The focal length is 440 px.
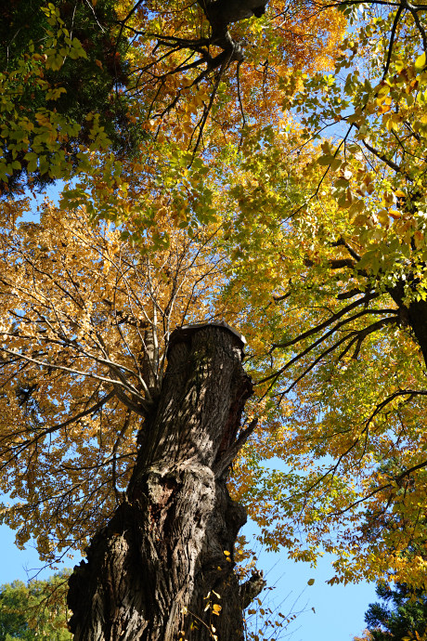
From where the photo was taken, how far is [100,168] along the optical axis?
4.36m

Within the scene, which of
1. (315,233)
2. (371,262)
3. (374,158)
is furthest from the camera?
(374,158)

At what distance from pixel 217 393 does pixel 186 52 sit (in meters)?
7.92

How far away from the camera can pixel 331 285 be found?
7512 millimetres

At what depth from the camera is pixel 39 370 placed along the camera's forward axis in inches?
313

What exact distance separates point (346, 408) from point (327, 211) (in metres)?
3.50

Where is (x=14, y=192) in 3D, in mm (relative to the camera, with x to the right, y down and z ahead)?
(-3904, -2503, 8555)

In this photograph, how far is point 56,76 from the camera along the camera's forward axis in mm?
7723

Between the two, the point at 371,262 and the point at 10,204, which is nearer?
the point at 371,262

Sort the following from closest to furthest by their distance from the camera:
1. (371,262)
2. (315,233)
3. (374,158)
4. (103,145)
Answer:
(371,262), (103,145), (315,233), (374,158)

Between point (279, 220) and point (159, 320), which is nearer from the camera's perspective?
point (279, 220)

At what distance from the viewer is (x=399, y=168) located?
6.08 metres

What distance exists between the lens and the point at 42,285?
6605 millimetres

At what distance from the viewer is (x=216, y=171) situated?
9.86 metres

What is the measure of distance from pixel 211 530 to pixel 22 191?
7525 mm

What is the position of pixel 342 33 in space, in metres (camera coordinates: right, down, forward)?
(3.41, -7.54, 11.49)

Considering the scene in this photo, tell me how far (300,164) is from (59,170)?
6981 mm

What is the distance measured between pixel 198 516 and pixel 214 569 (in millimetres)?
410

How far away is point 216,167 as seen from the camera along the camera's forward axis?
998cm

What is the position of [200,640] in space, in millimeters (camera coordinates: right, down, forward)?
(-93, 2200, 3002)

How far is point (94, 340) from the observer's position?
5.31m

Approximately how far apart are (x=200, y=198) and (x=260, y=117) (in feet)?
23.2

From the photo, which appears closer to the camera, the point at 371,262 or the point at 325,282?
the point at 371,262
